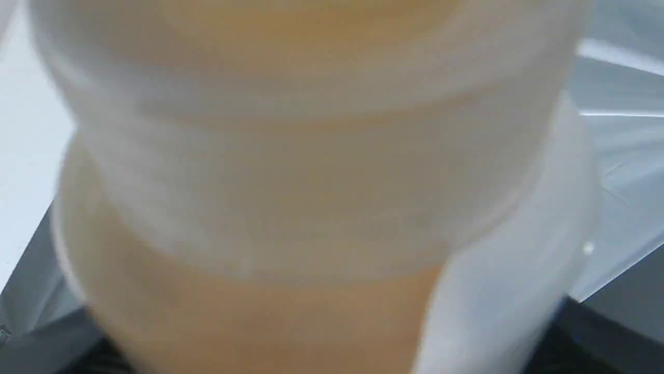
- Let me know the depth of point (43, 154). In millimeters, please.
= 487
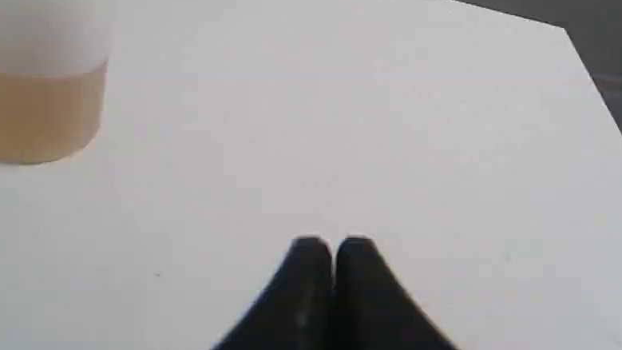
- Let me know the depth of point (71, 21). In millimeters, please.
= 332
